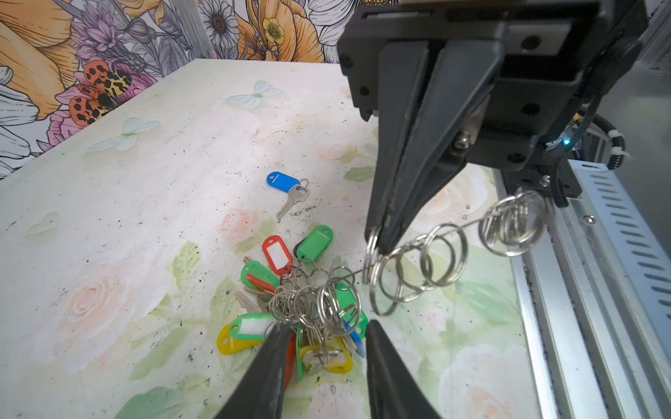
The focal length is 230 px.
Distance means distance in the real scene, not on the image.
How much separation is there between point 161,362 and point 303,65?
570mm

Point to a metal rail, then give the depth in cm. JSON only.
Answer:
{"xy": [566, 290], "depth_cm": 20.3}

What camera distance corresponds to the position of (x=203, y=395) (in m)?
0.174

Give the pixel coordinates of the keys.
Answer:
[301, 318]

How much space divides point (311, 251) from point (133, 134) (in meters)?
0.419

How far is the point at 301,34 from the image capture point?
614 millimetres

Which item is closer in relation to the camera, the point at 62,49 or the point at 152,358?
the point at 152,358

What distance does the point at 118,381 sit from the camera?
18.5 centimetres

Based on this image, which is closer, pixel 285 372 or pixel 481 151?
pixel 285 372

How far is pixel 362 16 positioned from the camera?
0.115m

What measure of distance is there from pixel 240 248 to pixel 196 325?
0.245ft

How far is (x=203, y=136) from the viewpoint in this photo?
40.3cm

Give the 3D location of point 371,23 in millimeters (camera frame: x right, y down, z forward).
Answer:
(21, -77, 109)

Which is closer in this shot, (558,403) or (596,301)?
(558,403)

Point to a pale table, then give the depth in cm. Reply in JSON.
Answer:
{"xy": [145, 217], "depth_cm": 29.4}

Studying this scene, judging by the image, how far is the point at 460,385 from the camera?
0.166m

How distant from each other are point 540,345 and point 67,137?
77.2 centimetres

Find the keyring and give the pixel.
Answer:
(463,246)

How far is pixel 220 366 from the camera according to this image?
0.185 metres

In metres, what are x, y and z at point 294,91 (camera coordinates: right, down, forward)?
(-0.067, -0.211, 0.482)

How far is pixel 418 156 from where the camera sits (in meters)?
0.087
